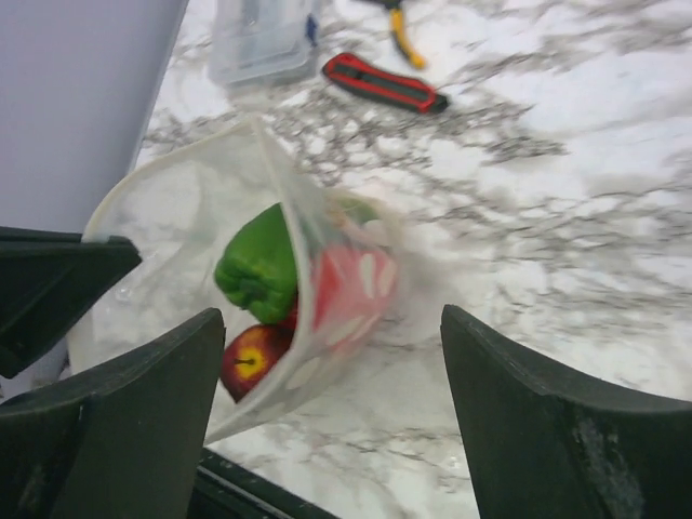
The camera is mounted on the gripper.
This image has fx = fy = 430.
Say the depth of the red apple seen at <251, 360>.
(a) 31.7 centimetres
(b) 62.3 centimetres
a
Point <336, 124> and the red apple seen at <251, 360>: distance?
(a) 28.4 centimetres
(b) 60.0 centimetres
a
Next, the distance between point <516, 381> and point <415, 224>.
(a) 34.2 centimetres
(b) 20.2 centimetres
a
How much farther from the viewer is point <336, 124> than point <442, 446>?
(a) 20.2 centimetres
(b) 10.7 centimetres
b
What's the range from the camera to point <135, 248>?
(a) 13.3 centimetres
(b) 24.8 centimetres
b
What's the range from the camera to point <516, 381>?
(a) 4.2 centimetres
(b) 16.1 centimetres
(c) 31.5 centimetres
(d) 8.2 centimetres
d
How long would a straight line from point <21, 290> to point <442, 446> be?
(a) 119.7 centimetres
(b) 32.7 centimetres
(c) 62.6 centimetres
b
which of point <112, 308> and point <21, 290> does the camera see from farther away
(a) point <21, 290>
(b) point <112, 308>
b
